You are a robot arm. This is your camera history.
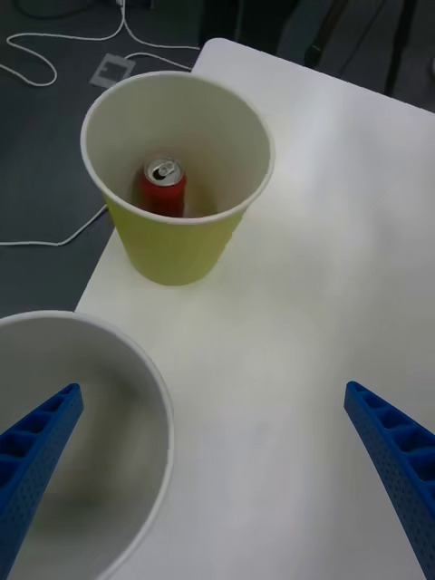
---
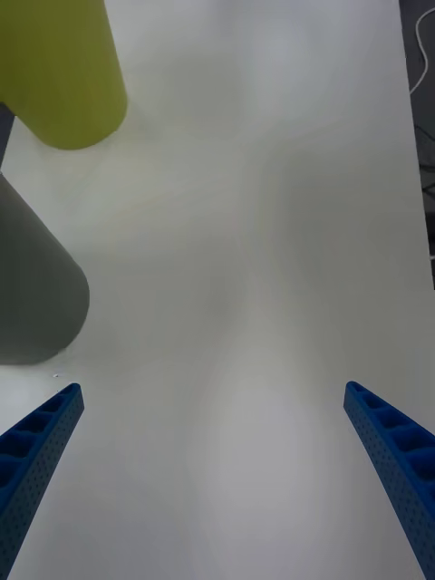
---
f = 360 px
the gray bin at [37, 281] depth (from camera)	32.7cm
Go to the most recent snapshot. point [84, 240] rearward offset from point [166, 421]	7.3cm
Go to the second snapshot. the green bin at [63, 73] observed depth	40.9cm
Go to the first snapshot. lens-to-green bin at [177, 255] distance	43.6cm
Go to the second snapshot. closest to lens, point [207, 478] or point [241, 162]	point [207, 478]
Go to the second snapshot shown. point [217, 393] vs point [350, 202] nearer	point [217, 393]
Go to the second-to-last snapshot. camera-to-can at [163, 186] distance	46.3cm
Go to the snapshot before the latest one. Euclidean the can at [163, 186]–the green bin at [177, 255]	9.9cm
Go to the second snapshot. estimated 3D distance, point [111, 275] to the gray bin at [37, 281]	14.8cm
